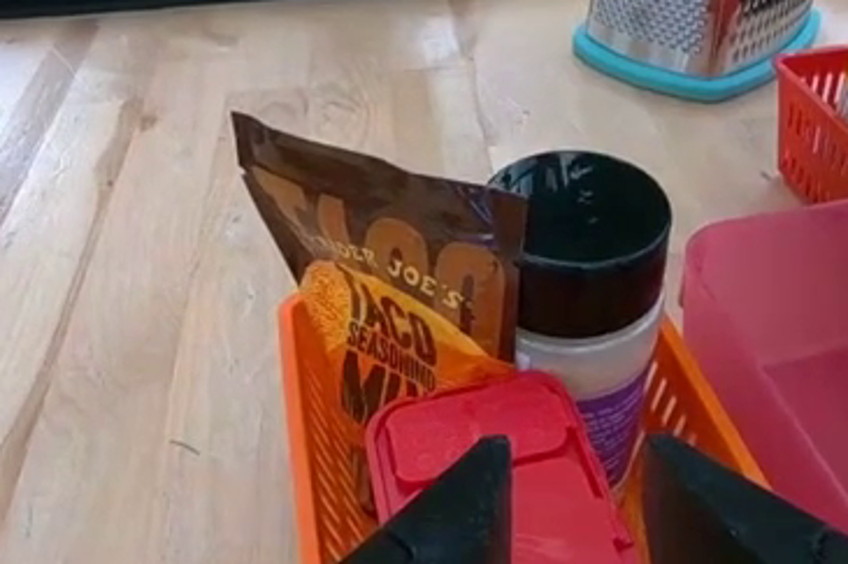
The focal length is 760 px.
closer object to fingertips the orange tray seen at (307, 437) vs the red-lidded jar seen at (558, 530) ... the red-lidded jar
